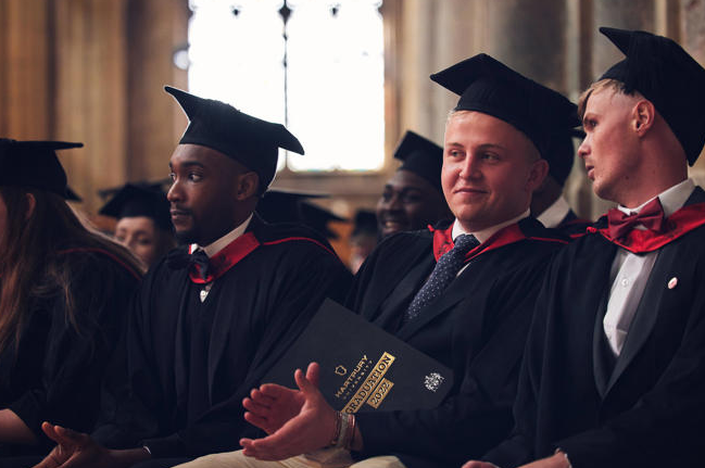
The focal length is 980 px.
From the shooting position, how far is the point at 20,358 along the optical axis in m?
3.49

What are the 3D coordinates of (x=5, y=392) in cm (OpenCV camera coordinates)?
(-123, 56, 350)

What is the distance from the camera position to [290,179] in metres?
14.5

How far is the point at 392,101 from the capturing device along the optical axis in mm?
14774

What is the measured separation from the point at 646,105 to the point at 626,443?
0.82 m

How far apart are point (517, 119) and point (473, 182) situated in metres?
0.23

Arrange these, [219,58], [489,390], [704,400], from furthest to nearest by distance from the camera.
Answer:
[219,58] > [489,390] > [704,400]

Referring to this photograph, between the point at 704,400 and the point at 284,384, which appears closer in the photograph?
the point at 704,400

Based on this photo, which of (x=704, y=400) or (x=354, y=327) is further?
(x=354, y=327)

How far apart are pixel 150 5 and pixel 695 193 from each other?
13.1m

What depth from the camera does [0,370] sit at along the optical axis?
350 cm

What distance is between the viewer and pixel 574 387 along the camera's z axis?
7.79ft

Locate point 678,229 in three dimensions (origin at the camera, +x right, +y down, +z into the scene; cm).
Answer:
(77, -1, 231)

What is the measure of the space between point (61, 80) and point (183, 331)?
407 inches

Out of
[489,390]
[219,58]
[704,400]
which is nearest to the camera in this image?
[704,400]

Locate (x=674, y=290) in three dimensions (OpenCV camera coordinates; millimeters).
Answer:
(739, 130, 2237)

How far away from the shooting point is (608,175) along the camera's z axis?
95.6 inches

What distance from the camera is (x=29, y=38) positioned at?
12.4 metres

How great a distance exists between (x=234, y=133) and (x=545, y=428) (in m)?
1.58

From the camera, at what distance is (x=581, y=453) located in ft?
7.11

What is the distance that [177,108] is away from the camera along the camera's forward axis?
14.7m

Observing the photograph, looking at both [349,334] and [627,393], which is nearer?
[627,393]

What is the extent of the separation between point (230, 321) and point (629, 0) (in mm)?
2850
